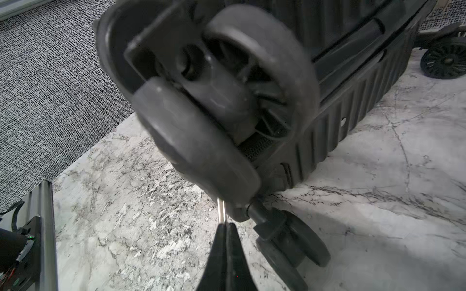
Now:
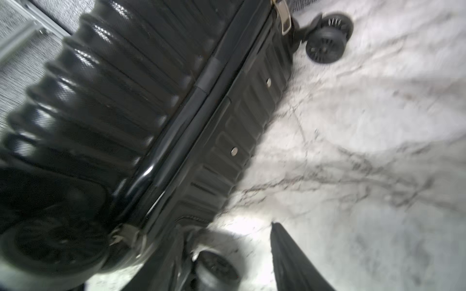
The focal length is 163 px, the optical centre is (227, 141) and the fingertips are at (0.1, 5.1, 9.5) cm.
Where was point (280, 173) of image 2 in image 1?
[366, 184]
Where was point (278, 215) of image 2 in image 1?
[358, 227]
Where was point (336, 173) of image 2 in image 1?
[454, 210]
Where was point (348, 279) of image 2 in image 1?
out of view
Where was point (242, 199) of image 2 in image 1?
[307, 194]
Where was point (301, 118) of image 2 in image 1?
[404, 138]
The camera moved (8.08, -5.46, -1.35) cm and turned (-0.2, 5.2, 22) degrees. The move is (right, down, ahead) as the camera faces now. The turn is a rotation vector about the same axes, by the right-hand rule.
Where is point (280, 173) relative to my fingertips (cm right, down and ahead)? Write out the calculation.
Same point in image 1: (366, 184)
Lens distortion: small
Corrected for the turn = (366, 184) rotated by (0.2, -5.2, -22) degrees = (348, 132)
Disparity in x = 348 − 280 = 68 px
Pixels from centre = 348 − 227 = 121 px
Depth = (focal length × move right − pixels from centre × move ahead) ÷ disparity = (163 × 8.08 − 121 × (-1.35)) ÷ 68 = (1317.04 − (-163.35)) ÷ 68 = 1480.39 ÷ 68 = 21.8 cm
Right of the camera ≈ 7.2 cm
Down from the camera ≈ 3.9 cm
Offset = (right, down, depth) − fingertips = (7.2, 3.9, 21.8) − (0.1, 5.1, 9.5) = (7.1, -1.2, 12.3) cm
Between the fingers? no
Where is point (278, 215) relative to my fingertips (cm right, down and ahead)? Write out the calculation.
Same point in image 1: (358, 227)
Lens distortion: small
Corrected for the turn = (358, 227) rotated by (0.2, -5.2, -22) degrees = (356, 172)
Disparity in x = 356 − 278 = 78 px
Pixels from centre = 356 − 227 = 129 px
Depth = (focal length × move right − pixels from centre × move ahead) ÷ disparity = (163 × 8.08 − 129 × (-1.35)) ÷ 78 = (1317.04 − (-174.15)) ÷ 78 = 1491.19 ÷ 78 = 19.1 cm
Right of the camera ≈ 6.1 cm
Down from the camera ≈ 8.1 cm
Offset = (right, down, depth) − fingertips = (6.1, 8.1, 19.1) − (0.1, 5.1, 9.5) = (6.0, 3.0, 9.6) cm
Between the fingers? no
